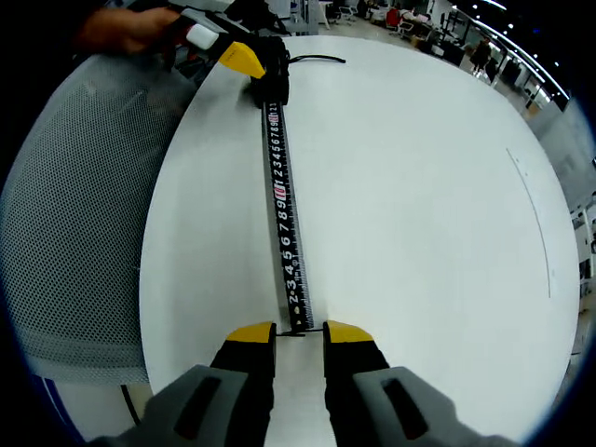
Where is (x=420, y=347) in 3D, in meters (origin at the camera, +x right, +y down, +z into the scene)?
(0.098, 0.096, 0.118)

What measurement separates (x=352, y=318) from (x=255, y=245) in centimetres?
9.2

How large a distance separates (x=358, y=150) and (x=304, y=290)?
142 millimetres

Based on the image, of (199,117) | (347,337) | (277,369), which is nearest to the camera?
(347,337)

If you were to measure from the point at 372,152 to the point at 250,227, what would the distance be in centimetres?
14.0

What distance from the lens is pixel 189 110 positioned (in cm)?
22.4

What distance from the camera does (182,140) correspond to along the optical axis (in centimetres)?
19.9

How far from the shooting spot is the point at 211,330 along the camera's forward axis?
0.13 m

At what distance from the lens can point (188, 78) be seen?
0.23 m

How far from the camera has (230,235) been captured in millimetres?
154

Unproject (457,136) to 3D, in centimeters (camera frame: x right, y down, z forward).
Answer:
(23.3, -13.9, 19.8)

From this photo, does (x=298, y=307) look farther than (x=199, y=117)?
No

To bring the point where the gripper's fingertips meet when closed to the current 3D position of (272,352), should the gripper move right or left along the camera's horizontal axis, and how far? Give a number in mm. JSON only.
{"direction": "left", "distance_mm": 17}

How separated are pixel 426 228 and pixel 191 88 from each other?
1.349ft

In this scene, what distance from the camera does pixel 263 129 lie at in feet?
0.63

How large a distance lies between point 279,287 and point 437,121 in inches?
11.98

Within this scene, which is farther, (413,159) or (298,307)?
(413,159)

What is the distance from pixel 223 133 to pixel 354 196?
0.533 ft

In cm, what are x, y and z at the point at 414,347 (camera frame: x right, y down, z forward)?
(9.2, 9.5, 11.8)

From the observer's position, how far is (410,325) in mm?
126

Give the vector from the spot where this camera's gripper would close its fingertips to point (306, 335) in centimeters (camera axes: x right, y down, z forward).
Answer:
(0.0, 1.4, 0.1)

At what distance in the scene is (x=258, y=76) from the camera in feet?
0.49

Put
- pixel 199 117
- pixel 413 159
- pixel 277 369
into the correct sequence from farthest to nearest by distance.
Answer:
1. pixel 199 117
2. pixel 413 159
3. pixel 277 369

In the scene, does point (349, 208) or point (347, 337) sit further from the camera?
point (349, 208)

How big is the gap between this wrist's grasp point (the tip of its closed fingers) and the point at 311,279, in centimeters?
3.0

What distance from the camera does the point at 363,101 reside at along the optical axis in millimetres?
213

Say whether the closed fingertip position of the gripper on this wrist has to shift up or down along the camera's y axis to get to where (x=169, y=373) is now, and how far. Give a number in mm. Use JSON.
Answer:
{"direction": "down", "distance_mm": 68}
